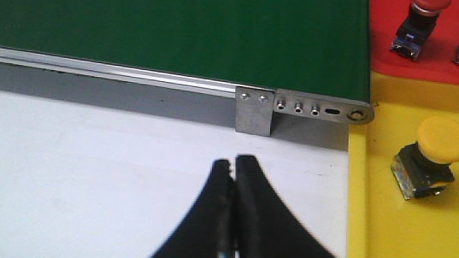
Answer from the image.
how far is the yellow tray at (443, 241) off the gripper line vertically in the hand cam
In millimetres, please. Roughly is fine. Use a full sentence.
In the wrist view, the vertical jog that puts the tool tip in line with the yellow tray at (443, 241) is 167 mm down.
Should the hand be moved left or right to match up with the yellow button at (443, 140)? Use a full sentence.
The yellow button at (443, 140) lies to the gripper's right.
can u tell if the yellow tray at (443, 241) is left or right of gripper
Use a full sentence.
Compared with the jaws, the yellow tray at (443, 241) is off to the right.
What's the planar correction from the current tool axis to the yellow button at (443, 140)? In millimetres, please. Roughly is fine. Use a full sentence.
The alignment correction needed for the yellow button at (443, 140) in the gripper's frame is 148 mm right and 79 mm down.
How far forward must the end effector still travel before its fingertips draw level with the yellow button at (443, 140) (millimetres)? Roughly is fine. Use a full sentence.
Projected onto the approach axis, the distance from the fingertips to the yellow button at (443, 140) comes to 172 mm.
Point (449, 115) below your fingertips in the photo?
No.
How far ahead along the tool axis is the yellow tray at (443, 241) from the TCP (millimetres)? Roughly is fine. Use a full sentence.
The remaining forward travel before the fingers are even with the yellow tray at (443, 241) is 169 mm.
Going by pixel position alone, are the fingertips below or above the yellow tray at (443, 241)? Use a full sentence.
In the photo, the fingertips are above the yellow tray at (443, 241).
